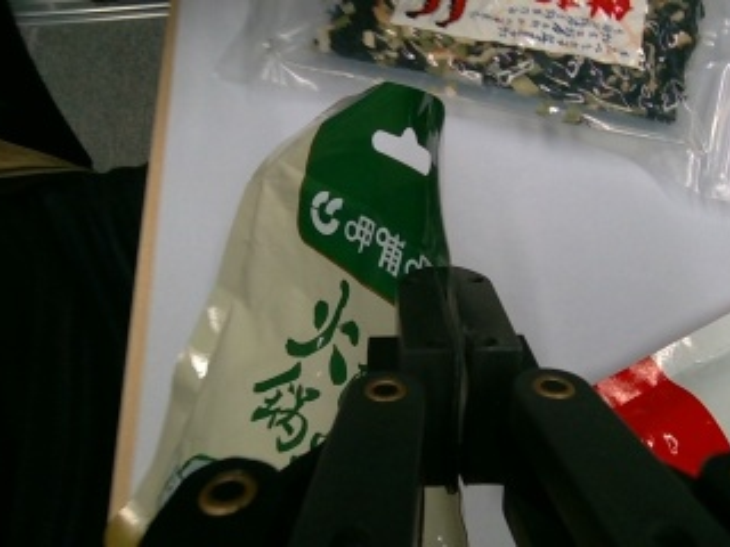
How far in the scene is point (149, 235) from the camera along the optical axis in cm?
23.5

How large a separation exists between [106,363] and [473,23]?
258mm

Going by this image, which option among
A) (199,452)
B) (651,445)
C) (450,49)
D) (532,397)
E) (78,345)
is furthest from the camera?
(78,345)

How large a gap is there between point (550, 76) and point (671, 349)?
5.20 inches

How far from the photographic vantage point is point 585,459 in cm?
5.4

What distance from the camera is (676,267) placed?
0.198 metres

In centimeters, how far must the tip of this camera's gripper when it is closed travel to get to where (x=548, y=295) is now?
10.6

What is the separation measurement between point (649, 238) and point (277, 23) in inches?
8.10

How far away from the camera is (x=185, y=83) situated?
0.849 feet

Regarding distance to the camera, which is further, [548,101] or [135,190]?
[135,190]

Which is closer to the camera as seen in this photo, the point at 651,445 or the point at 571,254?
the point at 651,445

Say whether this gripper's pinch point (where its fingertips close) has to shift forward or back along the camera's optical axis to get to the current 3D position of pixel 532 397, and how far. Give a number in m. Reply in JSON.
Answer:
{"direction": "back", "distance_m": 0.045}

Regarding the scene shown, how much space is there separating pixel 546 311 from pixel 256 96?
17.2 cm

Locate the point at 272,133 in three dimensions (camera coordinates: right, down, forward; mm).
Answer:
(-44, -67, 241)

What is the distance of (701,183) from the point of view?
208 millimetres

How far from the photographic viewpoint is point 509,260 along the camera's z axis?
0.676ft

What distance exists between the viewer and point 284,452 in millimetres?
181

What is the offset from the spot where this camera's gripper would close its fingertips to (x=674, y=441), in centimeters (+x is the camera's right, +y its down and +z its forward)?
(8.6, 4.9, 4.6)

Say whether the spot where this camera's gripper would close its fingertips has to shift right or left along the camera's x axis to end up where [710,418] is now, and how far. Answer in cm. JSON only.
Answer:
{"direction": "right", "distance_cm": 10.1}

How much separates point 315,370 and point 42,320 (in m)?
0.173

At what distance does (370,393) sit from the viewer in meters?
0.069

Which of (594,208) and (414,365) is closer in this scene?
(414,365)

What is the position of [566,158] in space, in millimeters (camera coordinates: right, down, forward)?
(93, -53, 221)

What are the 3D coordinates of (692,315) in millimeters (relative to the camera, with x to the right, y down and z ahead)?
(132, 17, 191)

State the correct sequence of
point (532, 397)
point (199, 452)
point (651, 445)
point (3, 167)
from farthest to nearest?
1. point (3, 167)
2. point (199, 452)
3. point (651, 445)
4. point (532, 397)

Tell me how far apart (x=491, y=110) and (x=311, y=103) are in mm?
88

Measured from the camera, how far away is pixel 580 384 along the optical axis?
6.9 cm
